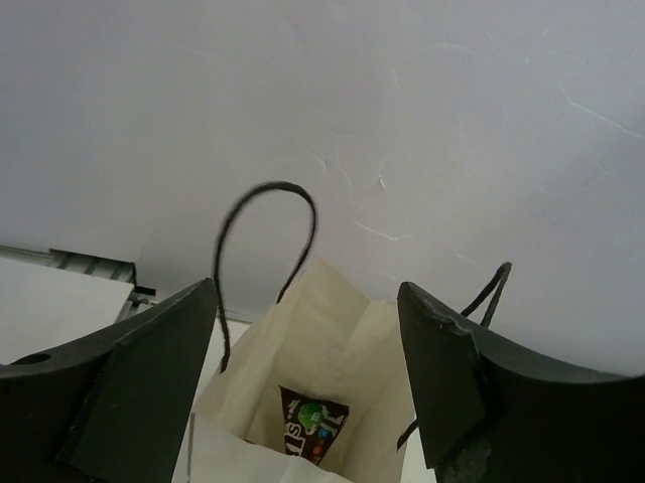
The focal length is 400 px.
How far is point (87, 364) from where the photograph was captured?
0.071 m

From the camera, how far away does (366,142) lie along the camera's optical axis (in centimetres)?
37.4

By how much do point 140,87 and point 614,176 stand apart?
45.7 centimetres

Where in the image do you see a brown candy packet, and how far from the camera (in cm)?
(314,423), 32.1 cm

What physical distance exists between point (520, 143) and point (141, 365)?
380mm

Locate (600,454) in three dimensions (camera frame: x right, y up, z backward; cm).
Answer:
(3.4, -2.6, -4.9)

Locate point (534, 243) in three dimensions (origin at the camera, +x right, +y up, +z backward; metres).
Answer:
(0.237, 0.005, -0.439)

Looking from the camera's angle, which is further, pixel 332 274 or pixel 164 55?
pixel 164 55

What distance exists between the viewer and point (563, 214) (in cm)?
41.4

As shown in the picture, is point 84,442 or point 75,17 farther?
point 75,17

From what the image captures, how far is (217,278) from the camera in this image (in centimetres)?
49.0

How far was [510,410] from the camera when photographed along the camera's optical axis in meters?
0.064

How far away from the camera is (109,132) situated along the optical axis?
0.374 metres

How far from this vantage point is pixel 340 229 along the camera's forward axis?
43.7 cm

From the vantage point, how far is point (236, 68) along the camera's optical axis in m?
0.337

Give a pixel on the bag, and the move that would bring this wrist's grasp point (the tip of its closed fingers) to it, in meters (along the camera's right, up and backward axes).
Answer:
(343,332), offset (0.020, -0.043, -0.125)

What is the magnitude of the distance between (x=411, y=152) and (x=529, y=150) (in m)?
0.111

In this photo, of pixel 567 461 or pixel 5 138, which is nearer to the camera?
pixel 567 461

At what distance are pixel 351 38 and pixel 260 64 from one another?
3.11 inches
